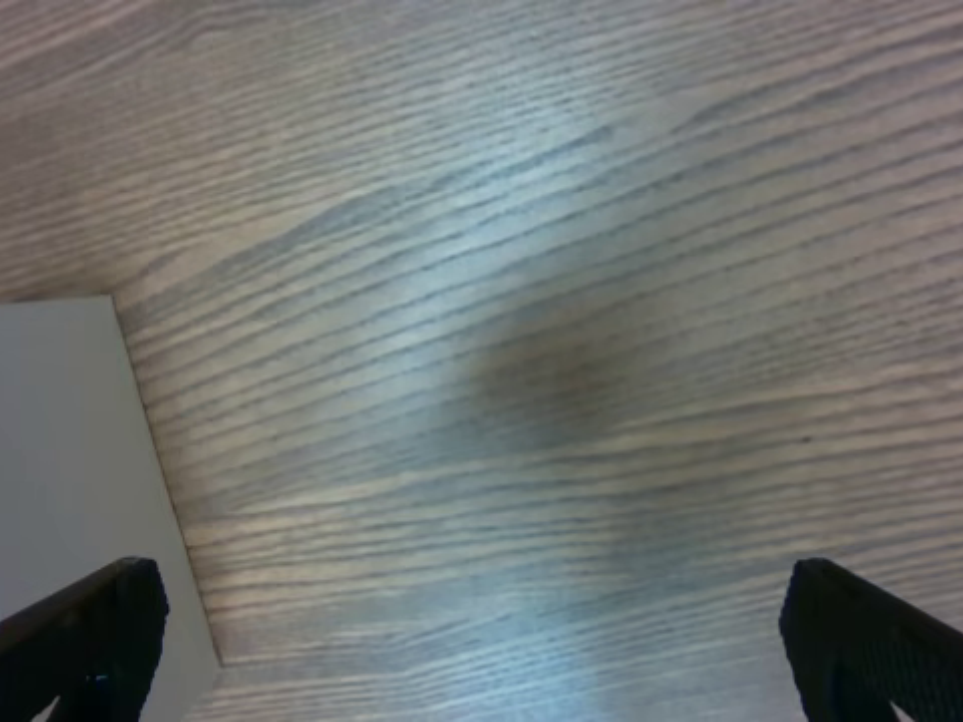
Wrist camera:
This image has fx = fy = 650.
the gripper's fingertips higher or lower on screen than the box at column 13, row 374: Lower.
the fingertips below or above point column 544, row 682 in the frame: Above.
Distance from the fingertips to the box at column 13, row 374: 20.6cm.
